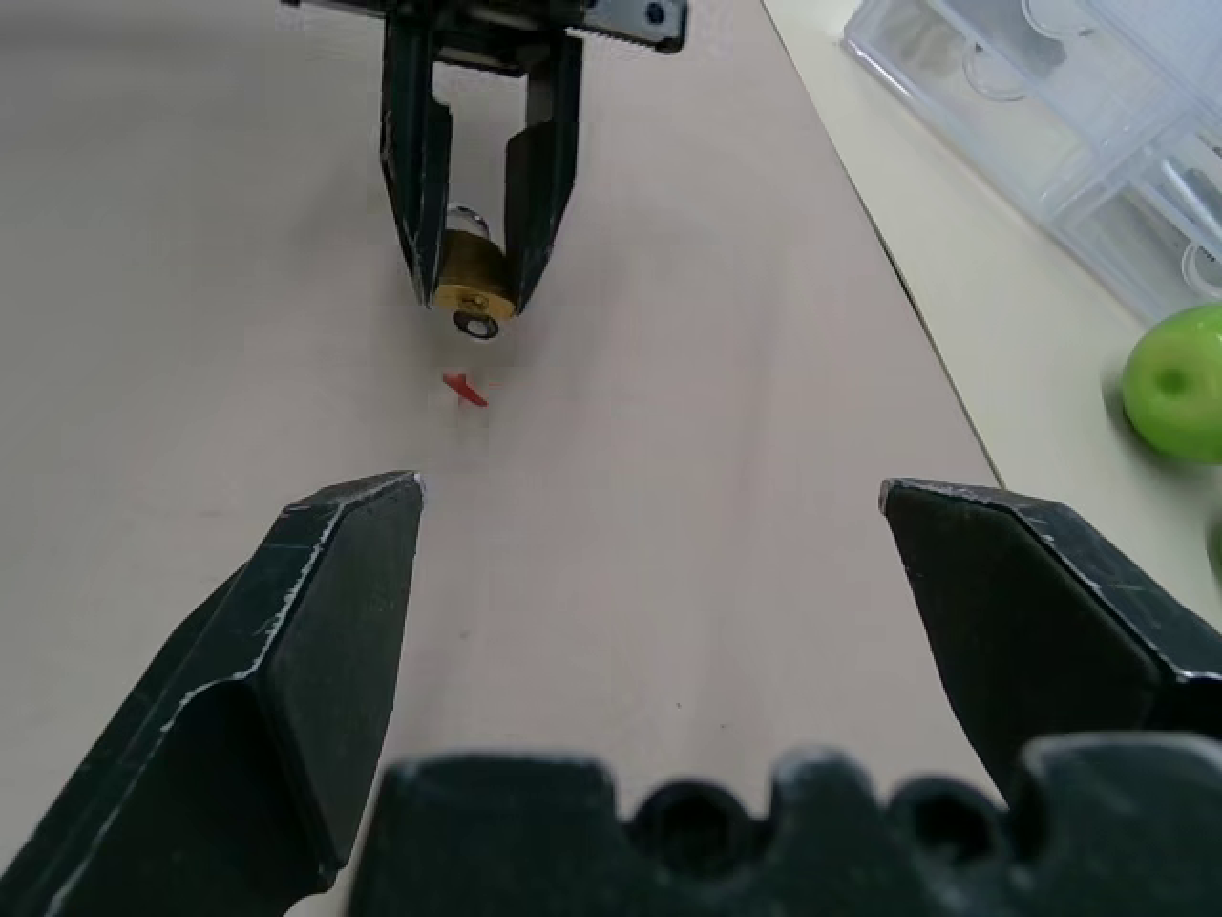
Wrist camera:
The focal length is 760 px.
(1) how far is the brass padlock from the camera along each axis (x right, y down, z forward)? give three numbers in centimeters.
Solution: -3.7, -4.4, 20.1
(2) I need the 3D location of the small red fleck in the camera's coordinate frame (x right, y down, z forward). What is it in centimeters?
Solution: -4.6, -2.1, 22.7
